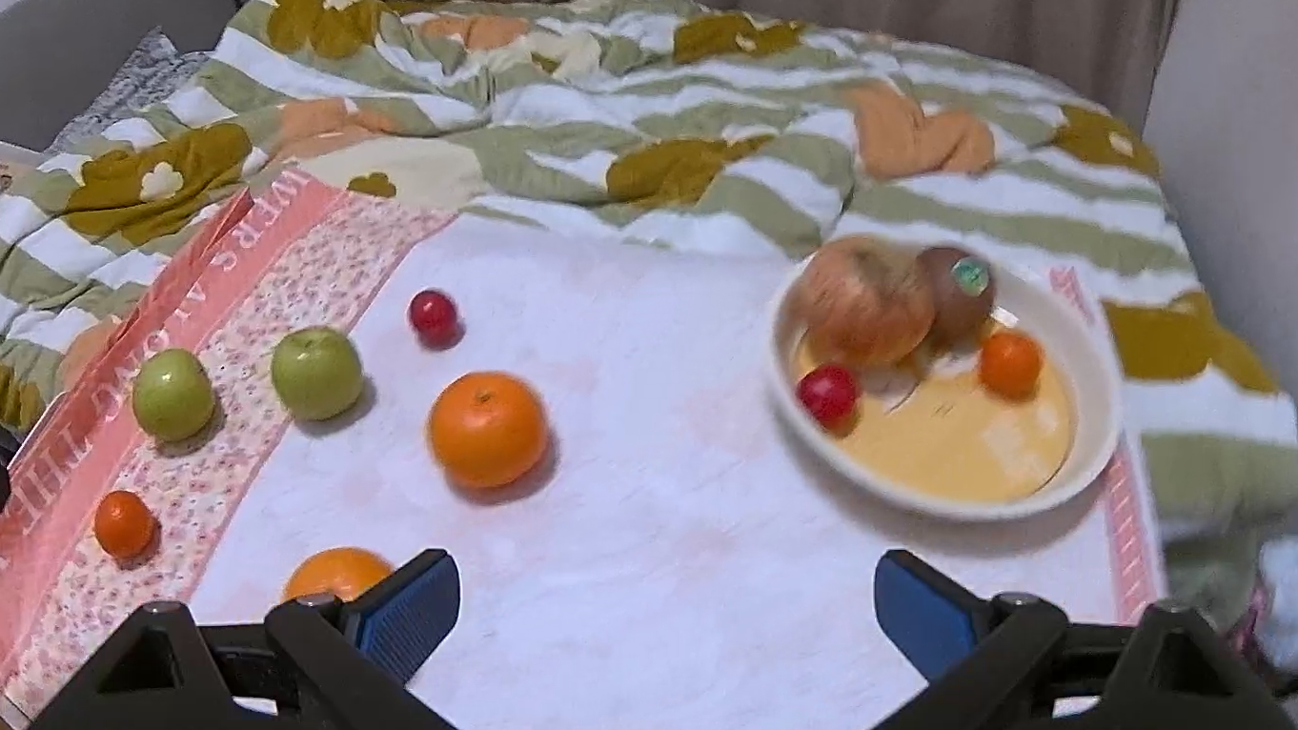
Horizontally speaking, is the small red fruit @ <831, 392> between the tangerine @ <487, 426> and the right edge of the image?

Yes

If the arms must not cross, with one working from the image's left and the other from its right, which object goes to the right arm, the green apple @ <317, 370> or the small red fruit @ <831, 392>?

The small red fruit

